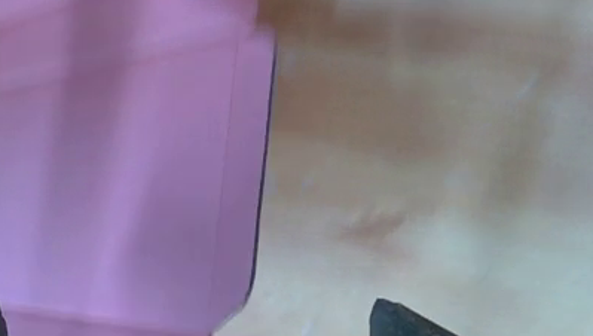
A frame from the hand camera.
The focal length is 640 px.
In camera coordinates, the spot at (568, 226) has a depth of 20.0 cm.
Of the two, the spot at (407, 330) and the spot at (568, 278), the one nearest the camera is the spot at (407, 330).
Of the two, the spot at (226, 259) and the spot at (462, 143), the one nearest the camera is the spot at (226, 259).
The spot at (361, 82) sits 20.6 cm from the camera.
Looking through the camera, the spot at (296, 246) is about 22.3 cm away.
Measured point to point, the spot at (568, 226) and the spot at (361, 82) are 7.4 cm apart.
